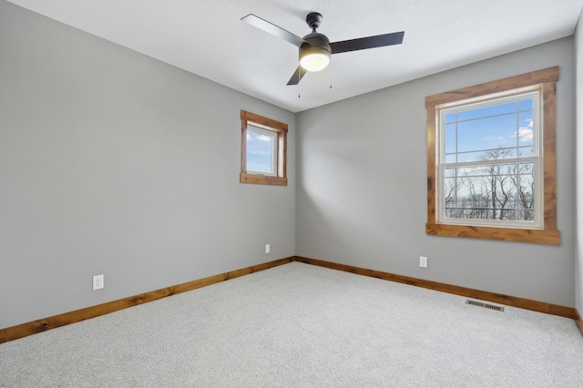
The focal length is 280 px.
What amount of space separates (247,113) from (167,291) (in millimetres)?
2519

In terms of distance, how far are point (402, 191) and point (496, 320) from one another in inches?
64.1

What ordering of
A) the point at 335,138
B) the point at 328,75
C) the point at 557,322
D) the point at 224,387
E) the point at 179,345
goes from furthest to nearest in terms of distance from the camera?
the point at 335,138
the point at 328,75
the point at 557,322
the point at 179,345
the point at 224,387

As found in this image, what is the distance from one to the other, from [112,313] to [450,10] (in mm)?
3897

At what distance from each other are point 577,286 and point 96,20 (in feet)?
15.4

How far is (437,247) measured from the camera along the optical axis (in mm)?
3240

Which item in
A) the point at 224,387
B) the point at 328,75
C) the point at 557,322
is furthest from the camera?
the point at 328,75

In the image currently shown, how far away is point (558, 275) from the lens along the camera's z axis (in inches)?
100

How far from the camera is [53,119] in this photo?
2.31m

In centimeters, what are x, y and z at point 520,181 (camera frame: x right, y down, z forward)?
(234, -13, 282)

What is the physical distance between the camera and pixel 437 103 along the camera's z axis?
324 cm

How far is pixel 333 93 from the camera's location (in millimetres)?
3895

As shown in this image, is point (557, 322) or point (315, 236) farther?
point (315, 236)

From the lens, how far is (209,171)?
3.50 metres

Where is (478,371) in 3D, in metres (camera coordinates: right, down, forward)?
(1.17, 1.11, 1.73)

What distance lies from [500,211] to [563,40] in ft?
5.48

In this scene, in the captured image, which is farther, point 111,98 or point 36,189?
point 111,98

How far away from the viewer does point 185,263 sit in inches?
127

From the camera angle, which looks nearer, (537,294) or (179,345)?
(179,345)

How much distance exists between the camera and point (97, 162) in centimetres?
255

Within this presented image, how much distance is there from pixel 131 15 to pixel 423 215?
355cm

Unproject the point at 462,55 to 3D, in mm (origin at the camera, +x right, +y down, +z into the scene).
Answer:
(1758, -1430, 2846)

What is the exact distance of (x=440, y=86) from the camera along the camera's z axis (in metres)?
3.25
